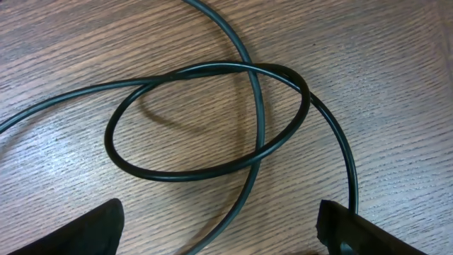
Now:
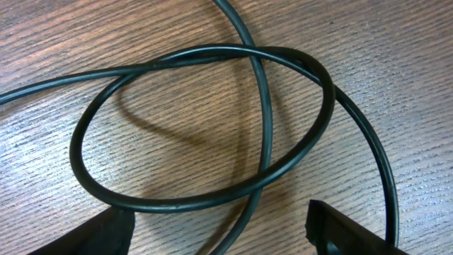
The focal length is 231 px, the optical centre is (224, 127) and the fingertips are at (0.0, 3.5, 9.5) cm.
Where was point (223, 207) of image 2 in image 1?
[224, 193]
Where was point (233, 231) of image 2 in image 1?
[232, 212]
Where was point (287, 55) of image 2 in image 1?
[276, 70]
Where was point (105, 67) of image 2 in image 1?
[130, 77]
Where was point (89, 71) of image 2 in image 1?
[117, 80]
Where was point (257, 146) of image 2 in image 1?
[252, 143]
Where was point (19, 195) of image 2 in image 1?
[57, 180]
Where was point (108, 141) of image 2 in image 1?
[131, 137]
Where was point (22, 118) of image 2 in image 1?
[61, 117]
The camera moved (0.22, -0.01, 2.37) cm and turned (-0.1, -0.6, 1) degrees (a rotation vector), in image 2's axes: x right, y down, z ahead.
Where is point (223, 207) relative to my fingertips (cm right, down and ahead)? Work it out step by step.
In image 1: (224, 193)
Lens distortion: small
With the camera's turn undone = (224, 193) rotated by (0.1, 0.6, -1) degrees = (228, 193)
Disparity in y = 193 - 207 = -14 px
Pixels from centre = 193 - 127 = 66 px
Depth = (focal length × move down - pixels from centre × move ahead) / disparity = (231 × (-0.01) - 66 × 2.37) / (-14) = (-2.31 - 156.42) / (-14) = -158.73 / (-14) = 11.3 cm
Right of the camera = (x - centre x) × depth / focal length = (223 - 224) × 11.3 / 231 = 0.0 cm
Down from the camera = (y - centre y) × depth / focal length = (207 - 127) × 11.3 / 231 = 3.9 cm
From the fingertips = (right, down, depth) - fingertips = (0.0, 3.9, 11.3) - (0.0, 3.5, 9.5) = (0.0, 0.4, 1.8) cm
Would closing now pinch that exact spot? maybe
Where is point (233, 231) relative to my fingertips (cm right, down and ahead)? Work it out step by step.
In image 1: (232, 212)
Lens distortion: small
With the camera's turn undone = (232, 212) rotated by (0.1, 0.6, -1) degrees = (236, 211)
Disparity in y = 211 - 231 = -20 px
Pixels from centre = 211 - 127 = 84 px
Depth = (focal length × move down - pixels from centre × move ahead) / disparity = (231 × (-0.01) - 84 × 2.37) / (-20) = (-2.31 - 199.08) / (-20) = -201.39 / (-20) = 10.1 cm
Right of the camera = (x - centre x) × depth / focal length = (233 - 224) × 10.1 / 231 = 0.4 cm
Down from the camera = (y - centre y) × depth / focal length = (231 - 127) × 10.1 / 231 = 4.5 cm
From the fingertips = (right, down, depth) - fingertips = (0.4, 4.5, 10.1) - (0.0, 3.5, 9.5) = (0.4, 1.0, 0.6) cm
Would closing now pinch that exact spot? maybe
